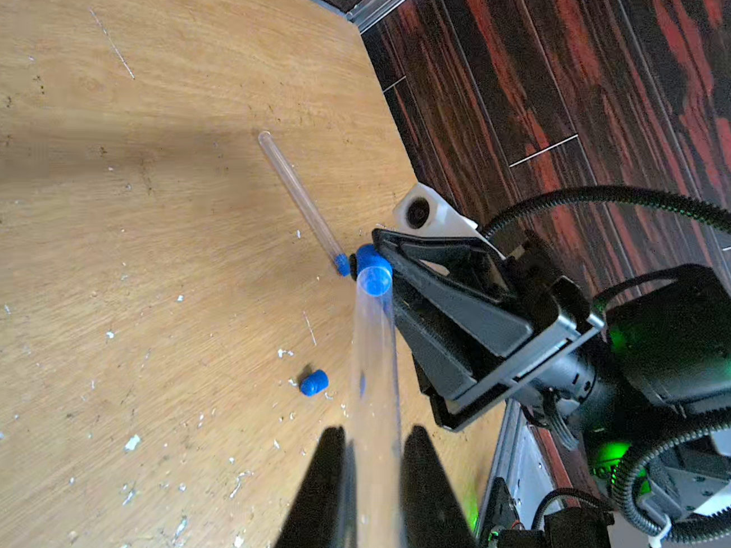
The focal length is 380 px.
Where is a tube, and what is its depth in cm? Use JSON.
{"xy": [281, 165], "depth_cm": 37.8}
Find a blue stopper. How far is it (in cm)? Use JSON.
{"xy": [371, 261], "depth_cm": 16.7}
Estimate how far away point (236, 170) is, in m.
0.34
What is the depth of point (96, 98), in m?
0.25
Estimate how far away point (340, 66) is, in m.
0.58
